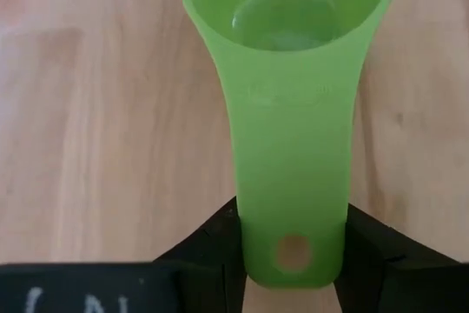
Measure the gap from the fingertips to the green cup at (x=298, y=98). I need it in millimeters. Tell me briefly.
The Euclidean distance from the gripper fingertips to the green cup at (x=298, y=98) is 50 millimeters.
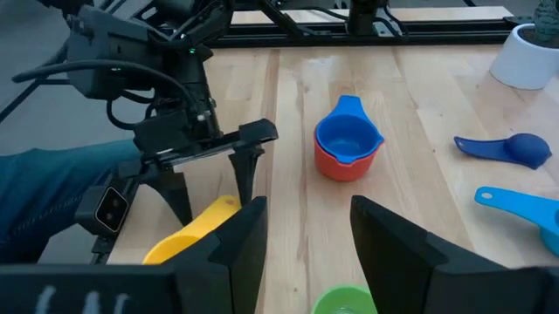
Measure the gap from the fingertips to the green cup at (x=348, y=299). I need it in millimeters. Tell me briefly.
The Euclidean distance from the gripper fingertips to the green cup at (x=348, y=299) is 199 millimeters.
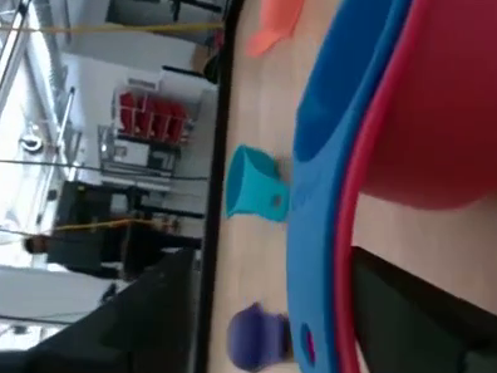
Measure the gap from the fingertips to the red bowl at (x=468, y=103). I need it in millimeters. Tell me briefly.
The Euclidean distance from the gripper fingertips to the red bowl at (x=468, y=103) is 64 millimeters.
